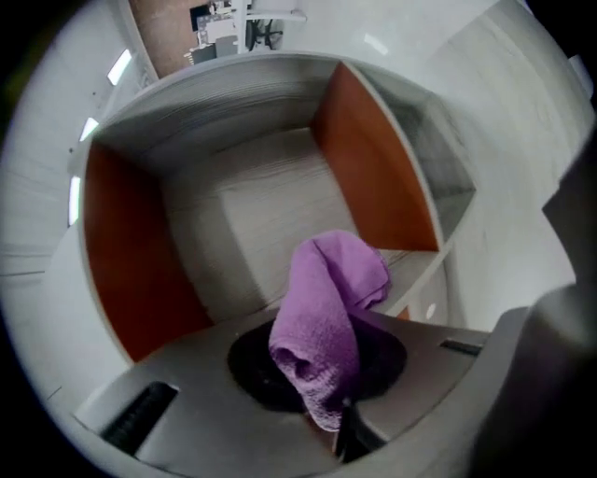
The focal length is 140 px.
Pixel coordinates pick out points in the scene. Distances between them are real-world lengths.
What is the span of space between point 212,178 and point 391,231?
253 mm

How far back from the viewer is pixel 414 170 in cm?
10.1

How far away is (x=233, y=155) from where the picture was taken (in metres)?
0.18

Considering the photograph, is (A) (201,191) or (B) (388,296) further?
(A) (201,191)

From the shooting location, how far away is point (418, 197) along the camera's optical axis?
4.27 inches

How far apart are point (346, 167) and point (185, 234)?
0.797ft

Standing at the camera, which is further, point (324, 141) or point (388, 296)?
point (324, 141)

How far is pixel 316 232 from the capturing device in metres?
0.20

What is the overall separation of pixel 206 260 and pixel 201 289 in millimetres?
42

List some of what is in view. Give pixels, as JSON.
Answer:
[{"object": "purple cloth", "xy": [326, 313]}]

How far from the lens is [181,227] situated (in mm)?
161

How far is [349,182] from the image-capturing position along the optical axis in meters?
0.19

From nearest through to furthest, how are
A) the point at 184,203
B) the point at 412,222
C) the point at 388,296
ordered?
the point at 388,296 → the point at 412,222 → the point at 184,203

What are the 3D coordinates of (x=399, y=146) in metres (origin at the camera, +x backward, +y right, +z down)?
(-0.102, 0.089, -0.085)

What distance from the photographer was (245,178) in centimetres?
18.6

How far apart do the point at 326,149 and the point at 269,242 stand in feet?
0.54

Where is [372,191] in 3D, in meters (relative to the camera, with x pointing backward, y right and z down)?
(-0.158, 0.084, -0.055)

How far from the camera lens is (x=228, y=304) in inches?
6.56
